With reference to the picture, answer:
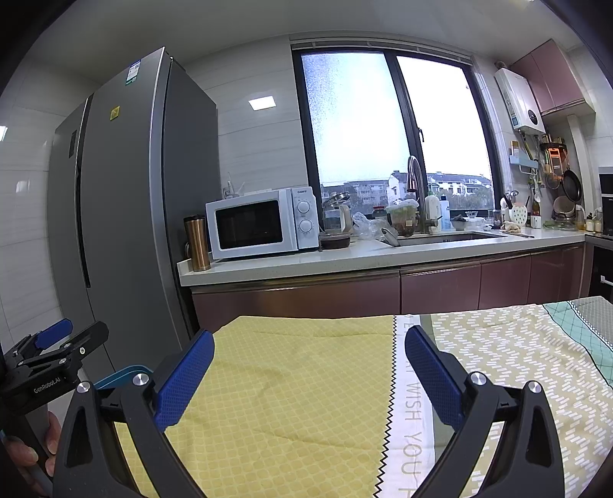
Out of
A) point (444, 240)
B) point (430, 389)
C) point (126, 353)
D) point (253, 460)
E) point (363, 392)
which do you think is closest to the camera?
point (430, 389)

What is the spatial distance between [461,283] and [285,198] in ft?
2.36

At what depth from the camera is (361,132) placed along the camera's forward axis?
1.26m

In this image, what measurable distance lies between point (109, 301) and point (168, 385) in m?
0.98

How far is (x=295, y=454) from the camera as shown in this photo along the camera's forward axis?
0.17m

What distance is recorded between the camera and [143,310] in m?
0.68

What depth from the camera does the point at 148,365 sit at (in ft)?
2.41

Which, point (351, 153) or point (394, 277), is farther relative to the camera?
point (351, 153)

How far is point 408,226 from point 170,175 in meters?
1.11

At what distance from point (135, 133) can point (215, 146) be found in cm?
61.0

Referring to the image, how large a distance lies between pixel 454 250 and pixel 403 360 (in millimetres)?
549

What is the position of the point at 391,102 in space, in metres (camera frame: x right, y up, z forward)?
(0.547, 1.070, 1.207)

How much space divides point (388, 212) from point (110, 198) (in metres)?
1.30

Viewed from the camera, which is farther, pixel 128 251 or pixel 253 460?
pixel 128 251

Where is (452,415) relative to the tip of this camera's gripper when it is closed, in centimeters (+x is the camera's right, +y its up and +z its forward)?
(4.9, -1.6, -7.1)

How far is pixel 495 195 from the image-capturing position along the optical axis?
129.6cm

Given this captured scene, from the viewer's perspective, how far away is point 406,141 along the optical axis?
49.68 inches

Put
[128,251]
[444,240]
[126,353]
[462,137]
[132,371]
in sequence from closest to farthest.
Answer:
[132,371] → [128,251] → [126,353] → [444,240] → [462,137]

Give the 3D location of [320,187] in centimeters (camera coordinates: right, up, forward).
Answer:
(7.1, 45.9, 134.3)

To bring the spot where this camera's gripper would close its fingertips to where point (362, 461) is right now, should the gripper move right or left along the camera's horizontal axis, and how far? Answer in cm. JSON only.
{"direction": "right", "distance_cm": 4.9}

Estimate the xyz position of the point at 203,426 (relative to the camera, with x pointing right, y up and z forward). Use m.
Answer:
(-0.123, -0.189, 0.207)

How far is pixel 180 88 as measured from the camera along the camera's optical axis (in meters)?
0.69

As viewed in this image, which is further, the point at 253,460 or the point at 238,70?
the point at 238,70

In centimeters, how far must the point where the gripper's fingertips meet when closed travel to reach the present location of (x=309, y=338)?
30.5

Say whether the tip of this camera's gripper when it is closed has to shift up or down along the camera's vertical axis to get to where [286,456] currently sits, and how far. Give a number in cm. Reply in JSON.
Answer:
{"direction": "down", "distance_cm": 15.0}

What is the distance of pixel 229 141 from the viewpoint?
3.860ft

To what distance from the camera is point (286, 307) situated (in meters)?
0.75
